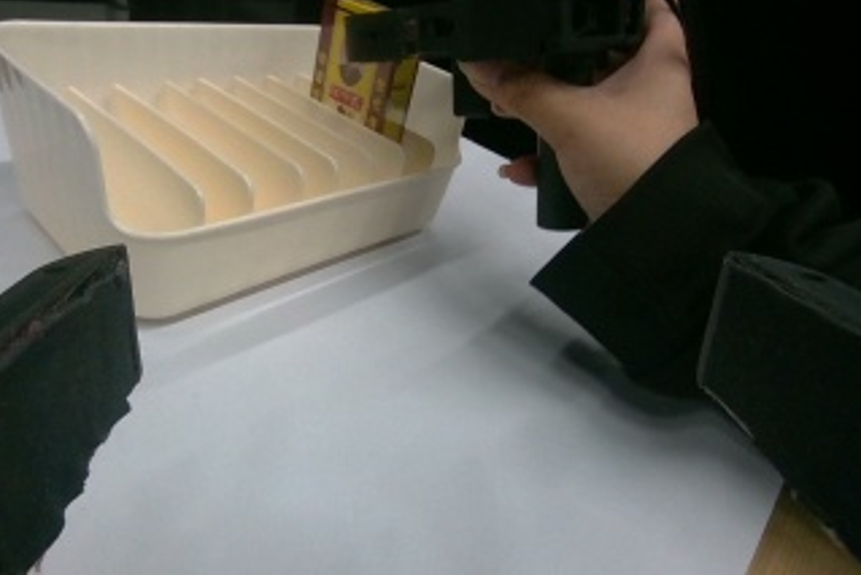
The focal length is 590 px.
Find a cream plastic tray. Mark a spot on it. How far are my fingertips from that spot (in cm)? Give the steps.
Where the fingertips would meet: at (414, 290), depth ≈ 11.4 cm
Cream plastic tray: at (298, 171), depth ≈ 27.7 cm
Forward = object depth − fingertip depth = 27.7 − 11.4 = 16.3 cm
Right of the fingertips ≈ -4.1 cm
Down from the fingertips ≈ -4.5 cm
Total distance = √(forward² + right² + down²) = √(16.3² + (-4.1)² + (-4.5)²) = 17.4 cm
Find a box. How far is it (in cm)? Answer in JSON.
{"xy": [365, 87], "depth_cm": 33.5}
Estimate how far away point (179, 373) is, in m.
0.235
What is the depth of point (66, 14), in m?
1.616
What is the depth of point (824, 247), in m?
0.214
